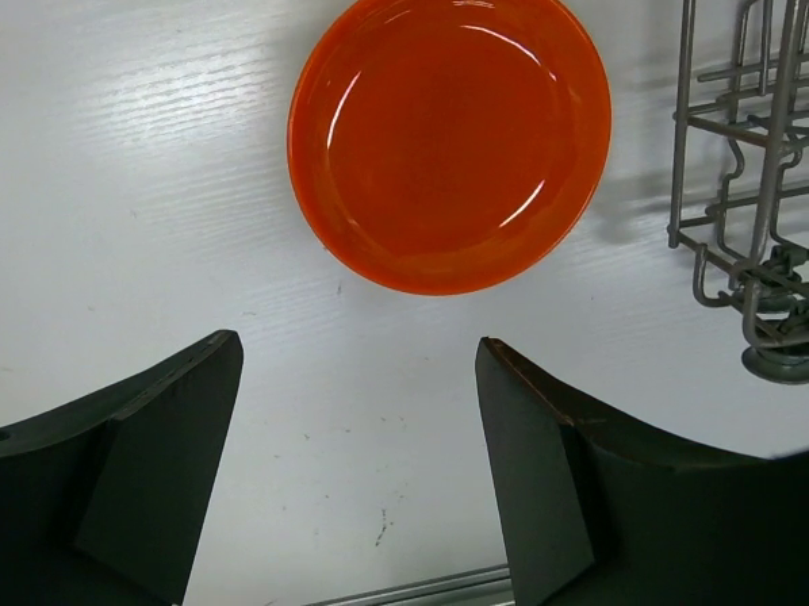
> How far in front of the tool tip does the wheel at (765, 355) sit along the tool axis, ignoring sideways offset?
About 0.045 meters.
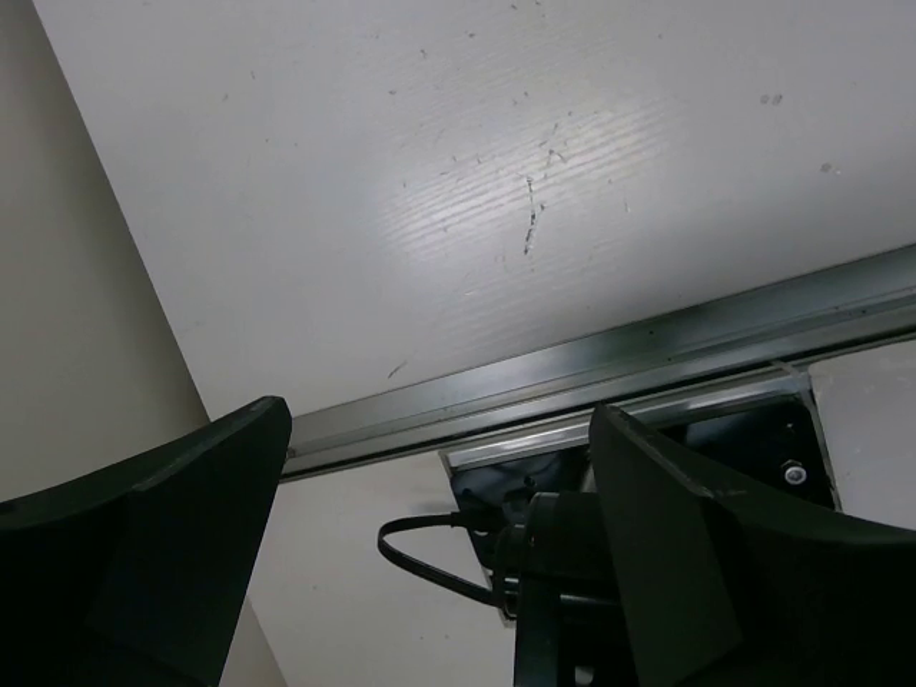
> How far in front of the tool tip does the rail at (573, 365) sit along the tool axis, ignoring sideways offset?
About 0.112 meters.
